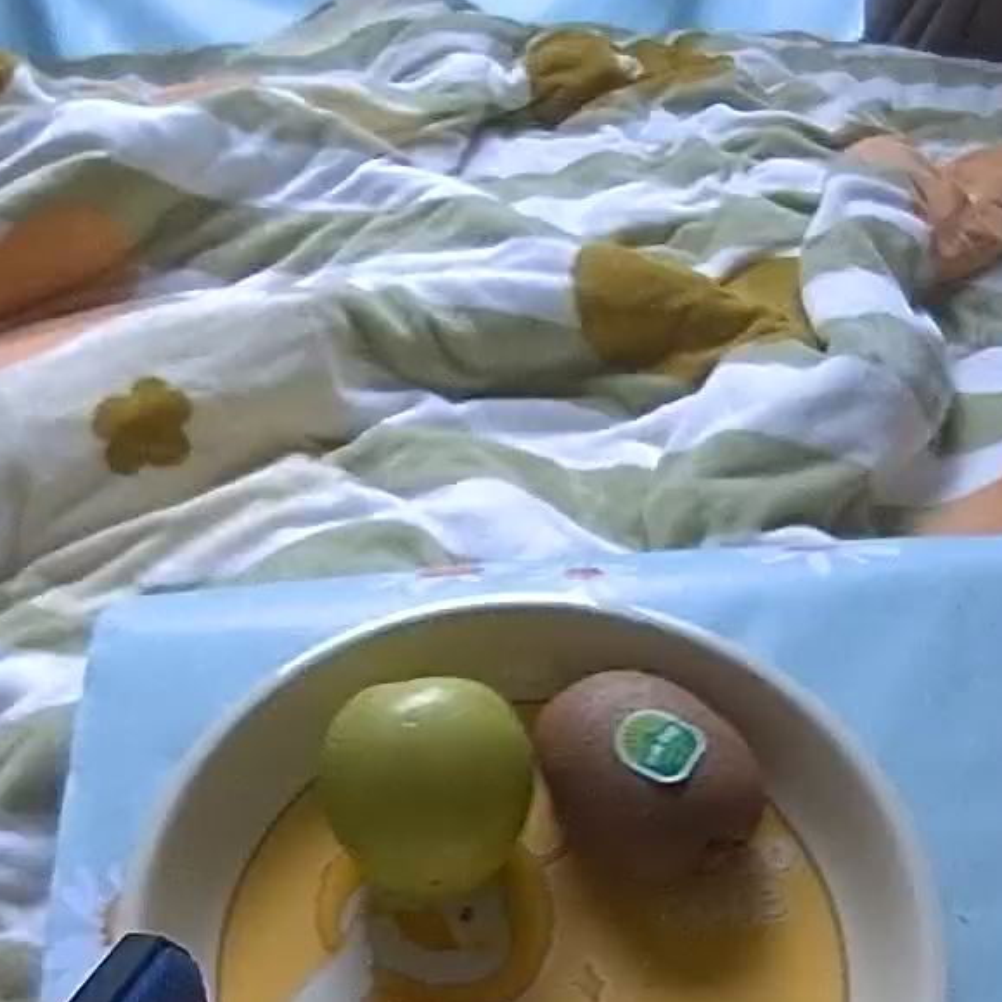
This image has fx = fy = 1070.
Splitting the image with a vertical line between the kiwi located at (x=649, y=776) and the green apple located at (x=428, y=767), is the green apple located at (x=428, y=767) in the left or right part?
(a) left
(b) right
a

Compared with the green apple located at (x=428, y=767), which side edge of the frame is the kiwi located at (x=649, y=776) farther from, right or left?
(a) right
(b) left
b

